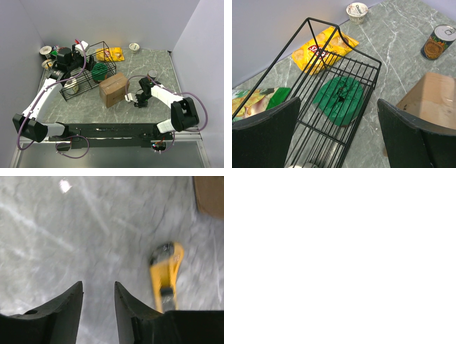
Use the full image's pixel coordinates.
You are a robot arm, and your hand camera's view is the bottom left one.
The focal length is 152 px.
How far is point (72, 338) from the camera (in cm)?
10.3
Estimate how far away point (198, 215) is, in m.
0.136
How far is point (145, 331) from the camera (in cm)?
4.7
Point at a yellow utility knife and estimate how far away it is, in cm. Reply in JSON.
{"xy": [164, 277], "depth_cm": 15.9}
